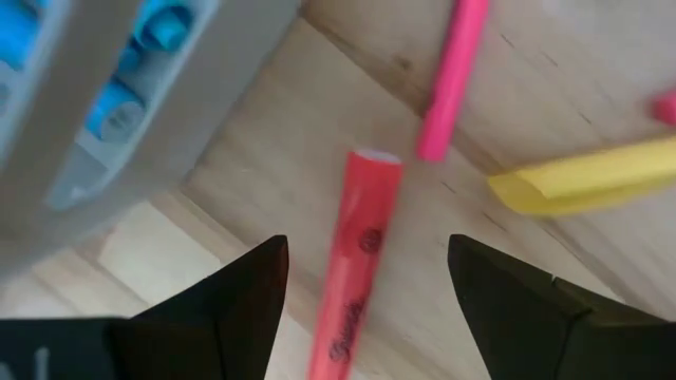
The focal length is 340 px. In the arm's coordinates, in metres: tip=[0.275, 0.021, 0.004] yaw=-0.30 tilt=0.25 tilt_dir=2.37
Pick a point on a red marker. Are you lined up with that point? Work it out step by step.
Red marker: at (374, 167)
Spot straight below the gripper: (372, 252)
Error right in the image ≈ 0.001 m
Error up in the image ≈ 0.027 m
Image right, in the arm's axes = (cos(yaw), sin(yaw)) = (cos(-0.30), sin(-0.30)) = (0.955, -0.296)
Image up, in the arm's axes = (-sin(yaw), cos(yaw)) = (0.296, 0.955)
Move = error right × image right + error up × image up = 0.001 × (0.955, -0.296) + 0.027 × (0.296, 0.955) = (0.009, 0.025) m
Target = tip + move = (0.275, 0.021) + (0.009, 0.025) = (0.284, 0.046) m
Length of the move = √(0.009² + 0.025²) = 0.027 m
Lined up (within 0.02 m)? 0.027 ≥ 0.02, so no
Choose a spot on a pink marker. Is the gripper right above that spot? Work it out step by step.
Pink marker: at (456, 51)
Spot straight below the gripper: (372, 252)
Error right in the image ≈ 0.023 m
Error up in the image ≈ 0.061 m
Image right, in the arm's axes = (cos(yaw), sin(yaw)) = (cos(-0.30), sin(-0.30)) = (0.955, -0.296)
Image up, in the arm's axes = (-sin(yaw), cos(yaw)) = (0.296, 0.955)
Move = error right × image right + error up × image up = 0.023 × (0.955, -0.296) + 0.061 × (0.296, 0.955) = (0.040, 0.051) m
Target = tip + move = (0.275, 0.021) + (0.040, 0.051) = (0.315, 0.072) m
Length of the move = √(0.040² + 0.051²) = 0.065 m
Lined up (within 0.02 m)? 0.065 ≥ 0.02, so no
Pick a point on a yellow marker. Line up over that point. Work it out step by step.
Yellow marker: at (597, 179)
Spot straight below the gripper: (372, 252)
Error right in the image ≈ 0.065 m
Error up in the image ≈ 0.024 m
Image right, in the arm's axes = (cos(yaw), sin(yaw)) = (cos(-0.30), sin(-0.30)) = (0.955, -0.296)
Image up, in the arm's axes = (-sin(yaw), cos(yaw)) = (0.296, 0.955)
Move = error right × image right + error up × image up = 0.065 × (0.955, -0.296) + 0.024 × (0.296, 0.955) = (0.069, 0.004) m
Target = tip + move = (0.275, 0.021) + (0.069, 0.004) = (0.344, 0.025) m
Length of the move = √(0.069² + 0.004²) = 0.069 m
Lined up before the move (within 0.02 m)? 0.069 ≥ 0.02, so no
